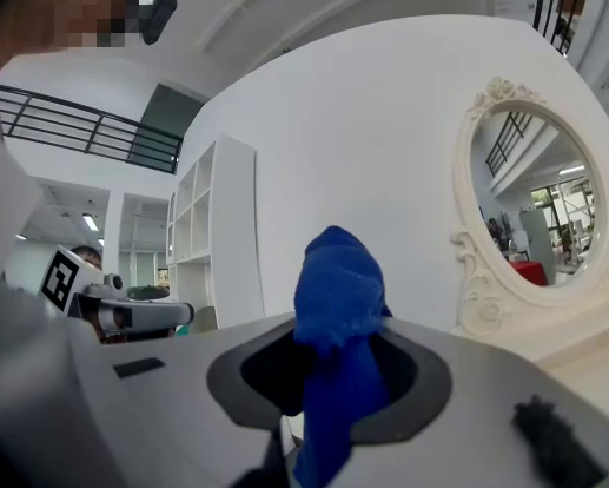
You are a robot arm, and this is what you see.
From where the picture was taken, the point at (196,323) is about 103 centimetres away.
Looking through the camera, the point at (181,200) is about 128 centimetres away.
Between the point at (212,80) and the point at (171,277), the greater distance from the camera belongs to the point at (212,80).
Depth-wise, of the point at (251,122) and the point at (405,150), the nearer is the point at (405,150).
